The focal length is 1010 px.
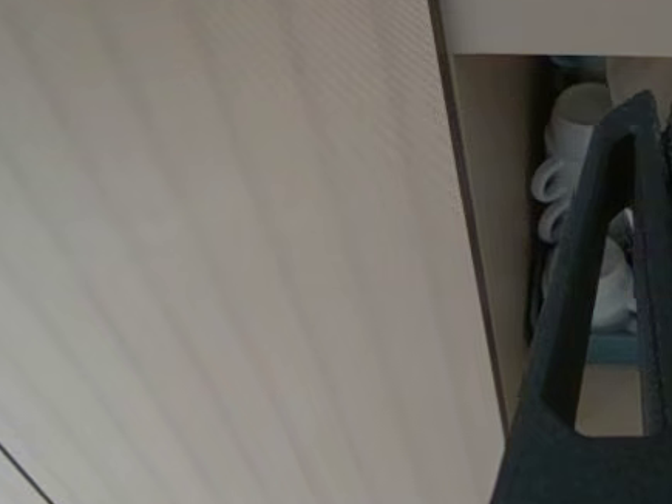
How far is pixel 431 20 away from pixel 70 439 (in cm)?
52.9

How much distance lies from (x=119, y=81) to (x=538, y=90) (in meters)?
0.364

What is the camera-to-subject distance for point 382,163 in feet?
1.748

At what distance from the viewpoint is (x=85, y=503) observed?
0.948m

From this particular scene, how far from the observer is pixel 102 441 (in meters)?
0.846

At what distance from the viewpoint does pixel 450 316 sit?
24.48 inches

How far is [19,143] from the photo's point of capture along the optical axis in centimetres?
58.7

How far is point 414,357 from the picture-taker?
0.666m

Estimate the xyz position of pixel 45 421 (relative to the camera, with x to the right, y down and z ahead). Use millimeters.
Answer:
(-209, 124, 841)

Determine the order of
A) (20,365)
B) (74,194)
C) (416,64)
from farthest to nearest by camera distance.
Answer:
1. (20,365)
2. (74,194)
3. (416,64)

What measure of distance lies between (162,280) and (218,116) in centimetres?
15.7

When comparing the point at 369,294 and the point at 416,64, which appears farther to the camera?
the point at 369,294

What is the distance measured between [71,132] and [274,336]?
0.188 m

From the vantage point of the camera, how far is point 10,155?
59.9 centimetres

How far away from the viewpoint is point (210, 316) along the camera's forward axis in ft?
2.228

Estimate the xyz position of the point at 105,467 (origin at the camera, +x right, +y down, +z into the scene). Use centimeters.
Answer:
(-17.4, 16.8, 88.5)

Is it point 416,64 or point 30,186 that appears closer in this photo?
point 416,64

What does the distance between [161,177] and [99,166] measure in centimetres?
3.3

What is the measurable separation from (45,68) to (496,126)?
0.248m

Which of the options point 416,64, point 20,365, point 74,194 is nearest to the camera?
point 416,64

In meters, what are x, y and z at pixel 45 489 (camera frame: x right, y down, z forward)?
(-0.233, 0.195, 0.942)

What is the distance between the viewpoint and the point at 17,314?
0.729m

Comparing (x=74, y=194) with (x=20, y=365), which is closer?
(x=74, y=194)
